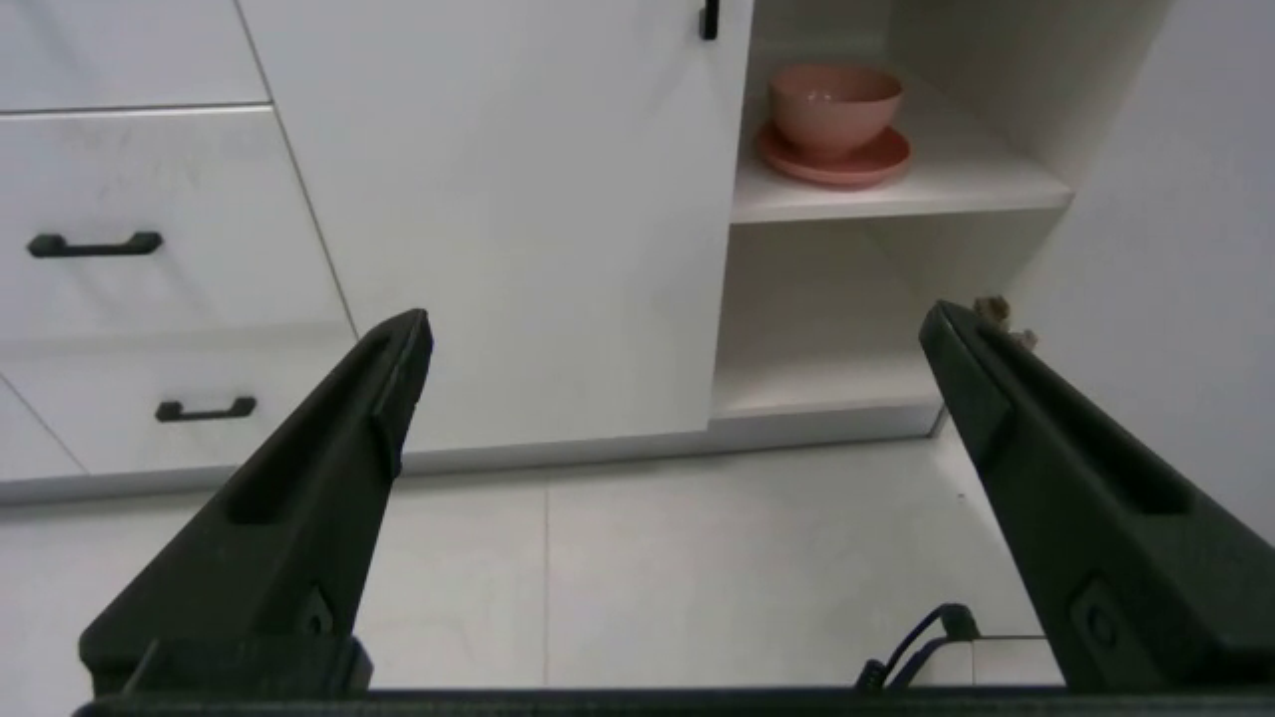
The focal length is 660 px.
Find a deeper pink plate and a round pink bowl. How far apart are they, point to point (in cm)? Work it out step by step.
Deeper pink plate: pixel (857, 170), depth ≈ 68.6 cm
Round pink bowl: pixel (833, 122), depth ≈ 68.0 cm
Difference in the image plane ≈ 5.5 cm
Depth difference = 68.6 - 68.0 = 0.6 cm
Total distance = √(difference in the image plane² + depth difference²) = √(5.5² + 0.6²) = 5.5 cm
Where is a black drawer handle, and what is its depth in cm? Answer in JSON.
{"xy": [46, 247], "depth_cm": 57.2}
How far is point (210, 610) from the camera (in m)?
0.069
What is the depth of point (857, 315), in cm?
95.6
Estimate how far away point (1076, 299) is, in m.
0.703
